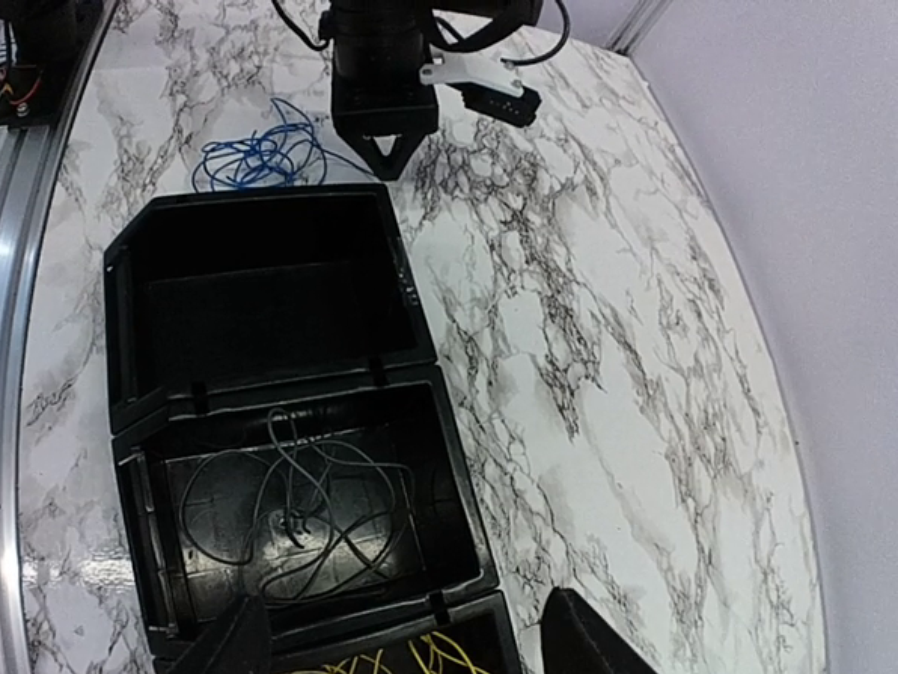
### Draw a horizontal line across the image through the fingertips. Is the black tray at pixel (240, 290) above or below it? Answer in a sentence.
The black tray at pixel (240, 290) appears above the fingertips in the image.

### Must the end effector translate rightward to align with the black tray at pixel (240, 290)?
Nope.

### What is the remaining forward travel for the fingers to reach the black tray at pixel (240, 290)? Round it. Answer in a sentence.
The remaining forward travel before the fingers are even with the black tray at pixel (240, 290) is 26 cm.

